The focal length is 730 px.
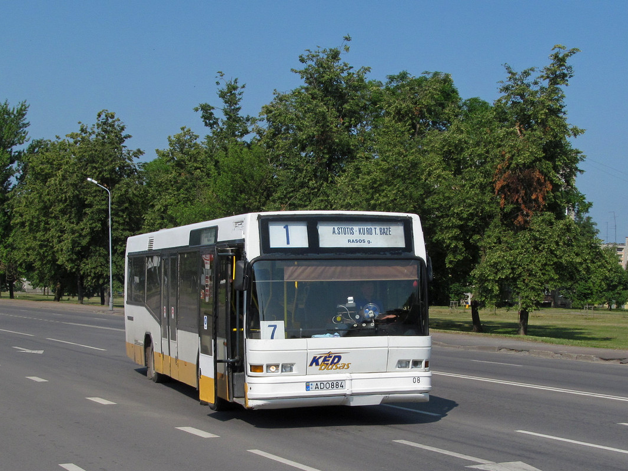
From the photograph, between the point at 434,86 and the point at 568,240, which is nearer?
the point at 568,240

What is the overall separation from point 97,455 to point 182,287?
448 cm

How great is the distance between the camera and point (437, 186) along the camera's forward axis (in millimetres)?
38268

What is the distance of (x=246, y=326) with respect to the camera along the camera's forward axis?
30.0 feet

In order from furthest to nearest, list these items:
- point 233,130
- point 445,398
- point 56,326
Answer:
1. point 233,130
2. point 56,326
3. point 445,398

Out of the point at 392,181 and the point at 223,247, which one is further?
the point at 392,181

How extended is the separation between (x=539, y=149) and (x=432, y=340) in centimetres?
1108

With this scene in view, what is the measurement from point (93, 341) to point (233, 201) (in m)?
23.1

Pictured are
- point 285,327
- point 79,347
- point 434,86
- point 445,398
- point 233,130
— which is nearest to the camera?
point 285,327

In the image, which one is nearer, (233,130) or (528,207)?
(528,207)

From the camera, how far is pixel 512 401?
39.0 ft

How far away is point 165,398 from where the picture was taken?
12.3 metres

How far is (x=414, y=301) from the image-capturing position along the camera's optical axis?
9719 millimetres

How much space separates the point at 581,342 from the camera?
26.5m

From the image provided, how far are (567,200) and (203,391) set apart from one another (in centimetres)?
2815

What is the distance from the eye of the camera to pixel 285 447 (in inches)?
325

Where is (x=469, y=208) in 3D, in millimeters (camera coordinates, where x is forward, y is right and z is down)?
(35505, 7561, -1299)

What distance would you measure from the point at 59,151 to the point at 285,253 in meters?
63.2

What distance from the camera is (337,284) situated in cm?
941

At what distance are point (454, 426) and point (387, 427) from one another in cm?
87

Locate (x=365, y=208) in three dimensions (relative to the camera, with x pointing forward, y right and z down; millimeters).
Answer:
(37205, 2606, -1364)

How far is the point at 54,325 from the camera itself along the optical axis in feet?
108

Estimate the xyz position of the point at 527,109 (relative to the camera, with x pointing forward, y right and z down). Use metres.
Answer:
(34.55, 10.06, -5.95)
